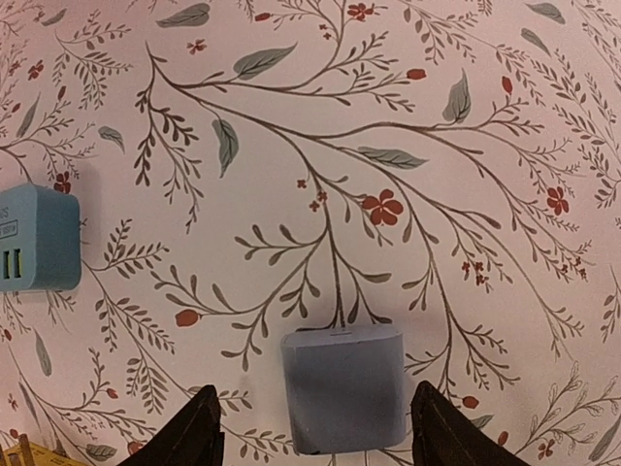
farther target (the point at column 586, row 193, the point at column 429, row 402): the point at column 586, row 193
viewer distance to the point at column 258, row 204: 135 mm
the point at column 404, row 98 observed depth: 139 mm
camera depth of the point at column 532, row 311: 124 mm
